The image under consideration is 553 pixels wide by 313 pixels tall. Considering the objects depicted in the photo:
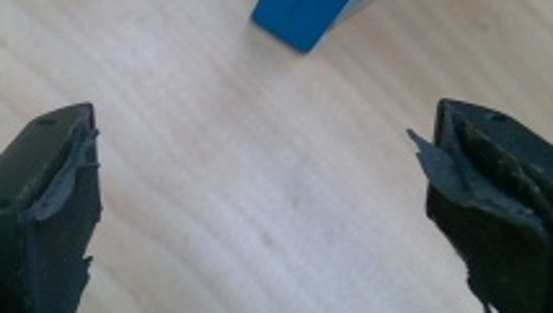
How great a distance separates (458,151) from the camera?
9.5cm

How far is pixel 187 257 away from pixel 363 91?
100mm

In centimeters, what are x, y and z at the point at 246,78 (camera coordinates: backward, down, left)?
(-21.4, -3.0, 1.2)

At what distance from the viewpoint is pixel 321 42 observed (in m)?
0.234

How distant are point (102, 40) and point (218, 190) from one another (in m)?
0.069

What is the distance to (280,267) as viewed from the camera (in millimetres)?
195

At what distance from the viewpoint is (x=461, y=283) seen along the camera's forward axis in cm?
22.0

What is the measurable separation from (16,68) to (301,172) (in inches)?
4.20

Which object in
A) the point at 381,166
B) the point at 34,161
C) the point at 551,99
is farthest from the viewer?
the point at 551,99

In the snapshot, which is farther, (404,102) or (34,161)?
(404,102)

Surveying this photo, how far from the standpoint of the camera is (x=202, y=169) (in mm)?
195

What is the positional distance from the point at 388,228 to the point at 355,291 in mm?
28

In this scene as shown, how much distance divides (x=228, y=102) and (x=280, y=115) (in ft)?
0.068

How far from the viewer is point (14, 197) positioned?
0.066m

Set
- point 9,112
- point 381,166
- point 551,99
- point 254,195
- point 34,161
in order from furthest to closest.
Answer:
point 551,99, point 381,166, point 254,195, point 9,112, point 34,161

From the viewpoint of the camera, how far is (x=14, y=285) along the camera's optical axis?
0.219ft

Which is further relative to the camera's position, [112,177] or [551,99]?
[551,99]

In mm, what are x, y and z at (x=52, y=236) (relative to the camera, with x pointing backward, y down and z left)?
(-75, 11, 30)

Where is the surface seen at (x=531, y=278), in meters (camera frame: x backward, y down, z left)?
(-0.078, 0.015, -0.033)

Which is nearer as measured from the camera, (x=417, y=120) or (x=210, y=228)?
(x=210, y=228)

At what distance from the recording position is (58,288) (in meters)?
0.078

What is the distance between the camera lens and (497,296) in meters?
0.087

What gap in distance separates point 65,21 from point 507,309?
0.169 m
